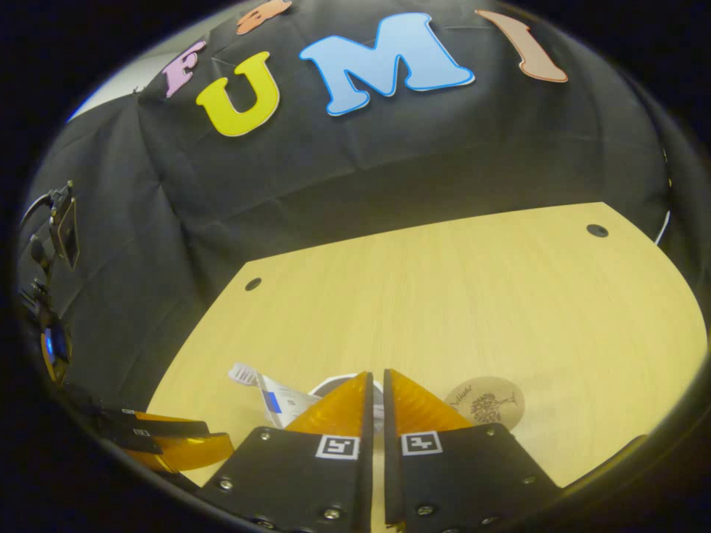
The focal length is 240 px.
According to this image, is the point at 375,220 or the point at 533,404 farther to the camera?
the point at 375,220

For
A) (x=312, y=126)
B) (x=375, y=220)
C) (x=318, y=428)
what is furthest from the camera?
(x=375, y=220)

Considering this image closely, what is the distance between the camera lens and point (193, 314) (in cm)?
70.2

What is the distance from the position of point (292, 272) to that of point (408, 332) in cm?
38.9

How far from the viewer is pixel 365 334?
1.124 feet

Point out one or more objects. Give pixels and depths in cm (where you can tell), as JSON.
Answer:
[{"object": "toothpaste tube", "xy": [282, 403]}, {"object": "round wooden coaster", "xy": [486, 403], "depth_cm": 18.5}]

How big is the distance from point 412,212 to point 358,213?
0.442 feet

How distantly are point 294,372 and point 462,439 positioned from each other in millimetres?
307

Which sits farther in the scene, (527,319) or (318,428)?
(527,319)

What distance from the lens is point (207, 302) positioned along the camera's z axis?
78.2 cm

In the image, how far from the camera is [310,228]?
2.078 feet

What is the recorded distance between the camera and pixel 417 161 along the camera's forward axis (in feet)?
1.538

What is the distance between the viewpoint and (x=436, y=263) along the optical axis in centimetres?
44.5

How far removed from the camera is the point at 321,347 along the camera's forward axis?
0.346 m

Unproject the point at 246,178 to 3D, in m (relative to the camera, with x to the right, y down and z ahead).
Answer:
(-0.302, -0.274, 0.560)

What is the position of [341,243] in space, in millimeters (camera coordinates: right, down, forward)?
(-38, -72, 647)

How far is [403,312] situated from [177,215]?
843 mm

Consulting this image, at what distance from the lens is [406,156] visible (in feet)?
1.530
